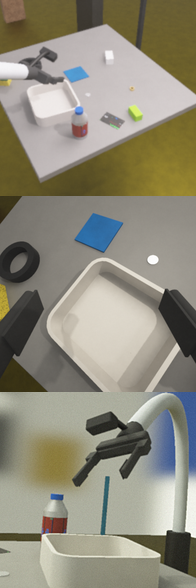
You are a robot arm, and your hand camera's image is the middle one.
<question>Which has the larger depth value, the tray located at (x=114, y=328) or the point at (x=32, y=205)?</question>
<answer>point at (x=32, y=205)</answer>
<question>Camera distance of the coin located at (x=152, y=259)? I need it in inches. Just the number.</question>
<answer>10.4</answer>
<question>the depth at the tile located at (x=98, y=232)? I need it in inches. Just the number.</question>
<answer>12.2</answer>
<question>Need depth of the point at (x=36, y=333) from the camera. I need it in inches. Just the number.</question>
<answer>10.9</answer>
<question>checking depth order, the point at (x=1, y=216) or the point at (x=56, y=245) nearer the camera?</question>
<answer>point at (x=56, y=245)</answer>
